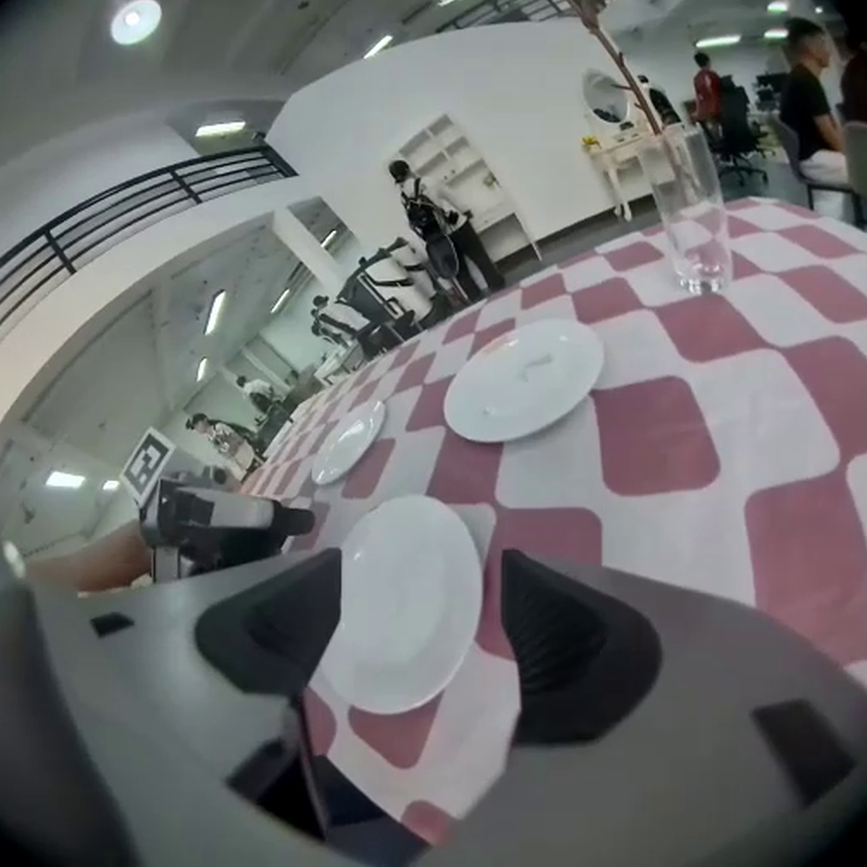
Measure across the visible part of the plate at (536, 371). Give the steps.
Actual span ≈ 15.2 cm
Edge pixels: (444, 417), (603, 345)
Apparent span = √((603 - 444)² + (417 - 345)²) = 175 px
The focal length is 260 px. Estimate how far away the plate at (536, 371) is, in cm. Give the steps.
Distance = focal length · actual span / apparent span = 260 · 15.2 / 175 = 22.6 cm
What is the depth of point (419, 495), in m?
0.220
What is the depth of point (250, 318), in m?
4.710
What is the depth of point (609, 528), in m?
0.110
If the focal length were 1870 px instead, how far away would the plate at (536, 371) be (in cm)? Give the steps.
Distance = focal length · actual span / apparent span = 1870 · 15.2 / 175 = 162.4 cm
